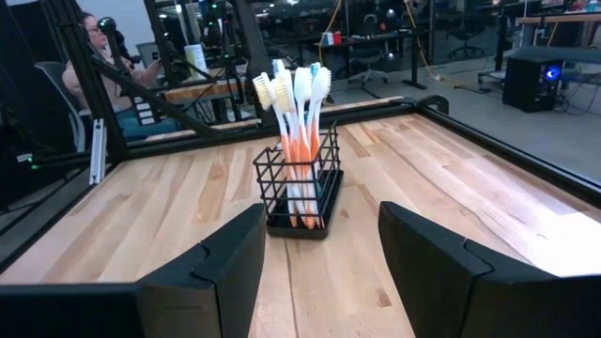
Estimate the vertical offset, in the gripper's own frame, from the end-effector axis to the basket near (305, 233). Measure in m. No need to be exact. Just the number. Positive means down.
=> 0.15
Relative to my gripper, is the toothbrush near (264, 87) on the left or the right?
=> left
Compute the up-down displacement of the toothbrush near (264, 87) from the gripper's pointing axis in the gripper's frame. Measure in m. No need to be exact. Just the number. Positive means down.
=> -0.02
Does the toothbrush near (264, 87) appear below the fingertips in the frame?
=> no
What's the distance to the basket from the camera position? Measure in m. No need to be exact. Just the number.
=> 0.36
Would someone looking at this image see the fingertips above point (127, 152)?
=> no
